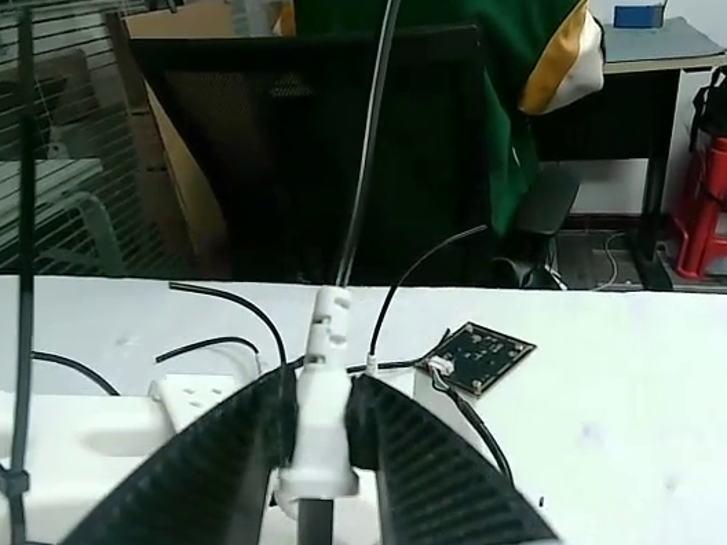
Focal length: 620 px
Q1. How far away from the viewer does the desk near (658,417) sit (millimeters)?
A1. 406 millimeters

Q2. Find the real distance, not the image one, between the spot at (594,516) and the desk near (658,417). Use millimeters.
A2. 94 millimeters

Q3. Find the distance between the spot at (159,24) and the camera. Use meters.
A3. 1.089 meters

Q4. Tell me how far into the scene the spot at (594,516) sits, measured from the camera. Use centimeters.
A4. 34.8 centimeters

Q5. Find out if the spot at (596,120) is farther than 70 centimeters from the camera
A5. yep

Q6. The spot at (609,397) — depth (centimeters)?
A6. 42.7 centimeters

